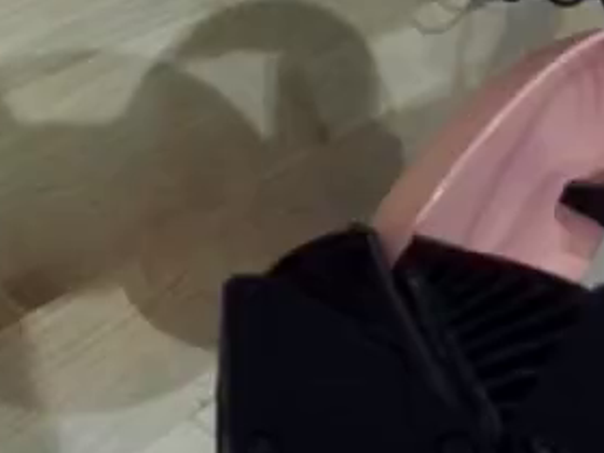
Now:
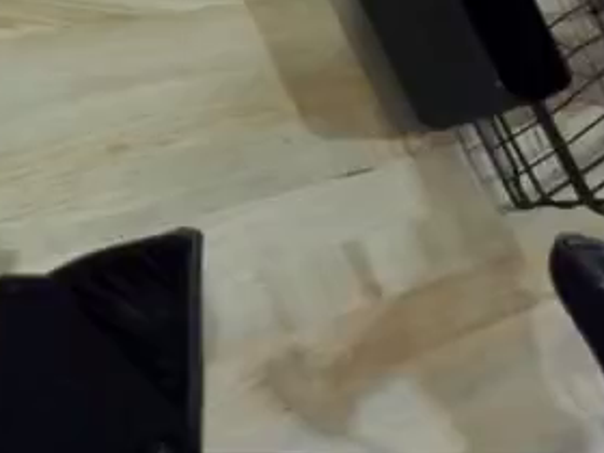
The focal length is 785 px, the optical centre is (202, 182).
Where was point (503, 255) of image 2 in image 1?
[477, 61]
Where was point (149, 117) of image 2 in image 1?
out of view
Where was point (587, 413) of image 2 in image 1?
hidden
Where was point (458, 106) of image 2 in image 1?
out of view
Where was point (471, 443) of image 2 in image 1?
hidden
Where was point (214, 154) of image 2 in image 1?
out of view
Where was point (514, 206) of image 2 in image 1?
out of view
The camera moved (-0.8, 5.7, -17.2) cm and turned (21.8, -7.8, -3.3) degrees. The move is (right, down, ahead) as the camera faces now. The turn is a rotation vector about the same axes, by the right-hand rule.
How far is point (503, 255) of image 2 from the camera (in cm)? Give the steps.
In image 1: (477, 61)
Lens distortion: small
Without the rotation = (477, 61) rotated by (-21.8, 7.8, 3.3) degrees = (610, 387)
Disparity in y = 387 - 255 = 132 px
Pixels from centre = 387 - 182 = 205 px
Depth = (focal length · move down - pixels from centre · move ahead) / disparity = (785 · 5.7 - 205 · (-17.2)) / 132 = (4474.5 - (-3526)) / 132 = 8000.5 / 132 = 60.6 cm
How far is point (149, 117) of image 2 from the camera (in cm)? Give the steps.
In image 1: out of view, so can't triangulate
Depth by eye ≈ 51.0 cm
